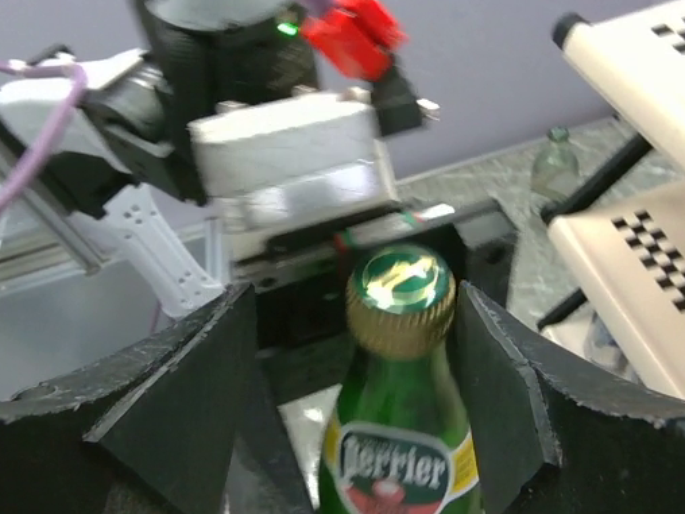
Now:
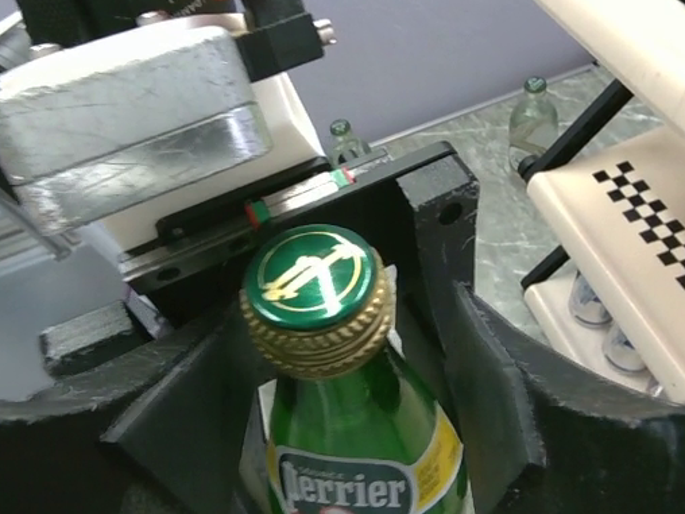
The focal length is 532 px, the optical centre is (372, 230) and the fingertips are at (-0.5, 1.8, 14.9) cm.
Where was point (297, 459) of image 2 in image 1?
[361, 435]
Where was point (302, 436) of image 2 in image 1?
[368, 414]
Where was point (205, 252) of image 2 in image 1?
[299, 268]
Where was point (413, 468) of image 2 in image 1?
[452, 454]
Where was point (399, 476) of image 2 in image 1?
[442, 457]
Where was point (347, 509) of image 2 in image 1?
[396, 483]
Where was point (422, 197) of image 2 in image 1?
[476, 240]
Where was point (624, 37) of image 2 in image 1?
[647, 96]
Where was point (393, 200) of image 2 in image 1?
[450, 240]
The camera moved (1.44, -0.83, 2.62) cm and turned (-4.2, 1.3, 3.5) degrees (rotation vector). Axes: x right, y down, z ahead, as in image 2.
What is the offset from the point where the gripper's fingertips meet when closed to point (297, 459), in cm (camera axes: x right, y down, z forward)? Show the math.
Match in image 1: (361, 435)
Lens distortion: small
Corrected for the turn = (361, 435) rotated by (4.2, -1.3, -3.5) degrees = (360, 392)
Disparity in y = 392 - 459 = -67 px
Pixels from centre = 392 - 230 = 162 px
Depth = (focal length * move down - pixels from centre * move ahead) / disparity = (532 * (-0.83) - 162 * 2.62) / (-67) = (-441.56 - 424.44) / (-67) = -866 / (-67) = 12.9 cm
Right of the camera = (x - centre x) * depth / focal length = (297 - 372) * 12.9 / 532 = -1.8 cm
Down from the camera = (y - centre y) * depth / focal length = (459 - 230) * 12.9 / 532 = 5.6 cm
From the fingertips = (right, down, depth) - fingertips = (-1.8, 5.6, 12.9) - (-0.5, 1.8, 14.9) = (-1.3, 3.8, -2.0) cm
Is that point where the fingertips would close? maybe
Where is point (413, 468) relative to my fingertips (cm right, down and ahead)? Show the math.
Match in image 1: (452, 454)
Lens distortion: small
Corrected for the turn = (452, 454) rotated by (4.2, -1.3, -3.5) degrees = (450, 404)
Disparity in y = 404 - 468 = -64 px
Pixels from centre = 404 - 230 = 174 px
Depth = (focal length * move down - pixels from centre * move ahead) / disparity = (532 * (-0.83) - 174 * 2.62) / (-64) = (-441.56 - 455.88) / (-64) = -897.44 / (-64) = 14.0 cm
Right of the camera = (x - centre x) * depth / focal length = (413 - 372) * 14.0 / 532 = 1.1 cm
Down from the camera = (y - centre y) * depth / focal length = (468 - 230) * 14.0 / 532 = 6.3 cm
From the fingertips = (right, down, depth) - fingertips = (1.1, 6.3, 14.0) - (-0.5, 1.8, 14.9) = (1.6, 4.5, -0.9) cm
Is that point where the fingertips would close? no
